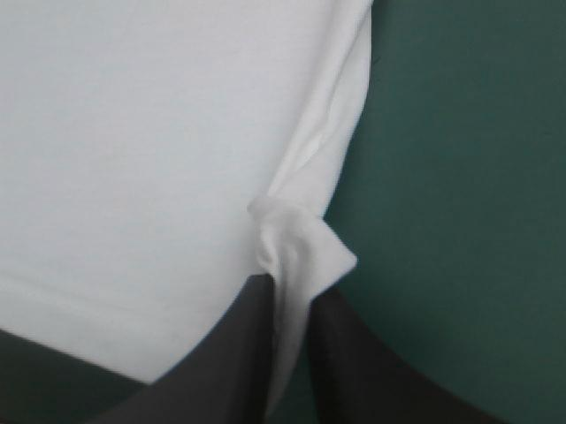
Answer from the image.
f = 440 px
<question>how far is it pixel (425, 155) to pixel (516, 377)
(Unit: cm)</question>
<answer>10.1 cm</answer>
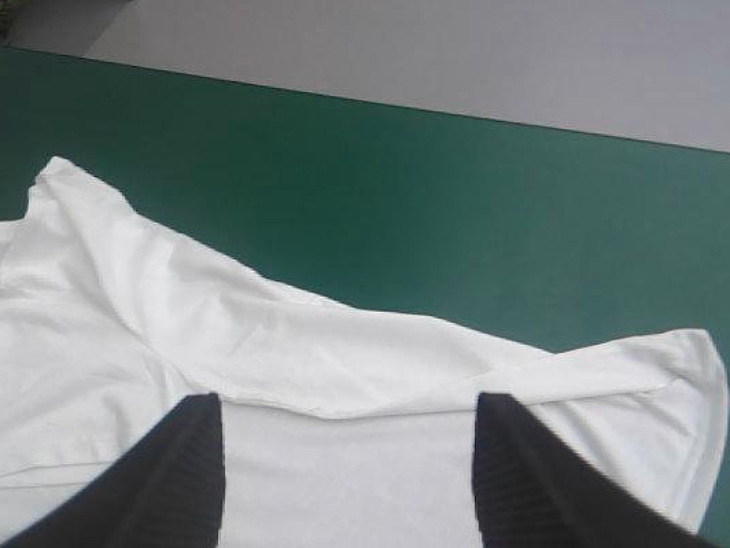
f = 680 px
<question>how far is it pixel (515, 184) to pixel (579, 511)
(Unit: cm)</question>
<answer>60.1 cm</answer>
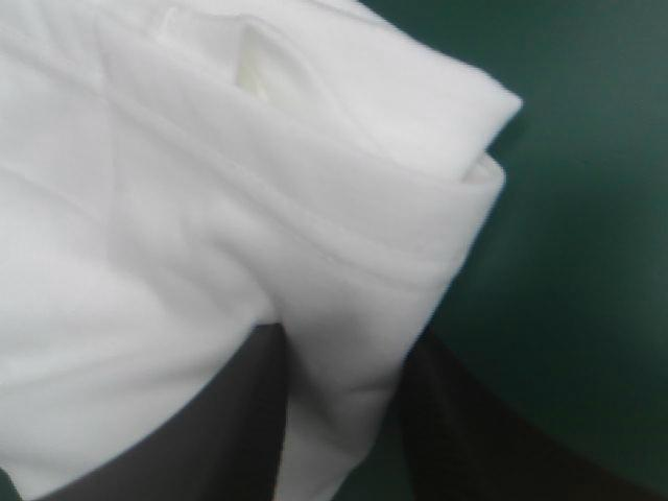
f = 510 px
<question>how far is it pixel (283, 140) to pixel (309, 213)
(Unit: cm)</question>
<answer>1.9 cm</answer>
